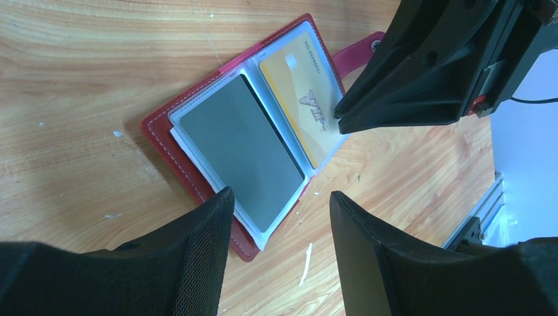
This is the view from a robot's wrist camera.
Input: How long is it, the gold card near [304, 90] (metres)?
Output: 0.086
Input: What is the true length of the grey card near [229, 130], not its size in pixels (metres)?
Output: 0.085
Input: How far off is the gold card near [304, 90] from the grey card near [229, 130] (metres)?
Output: 0.067
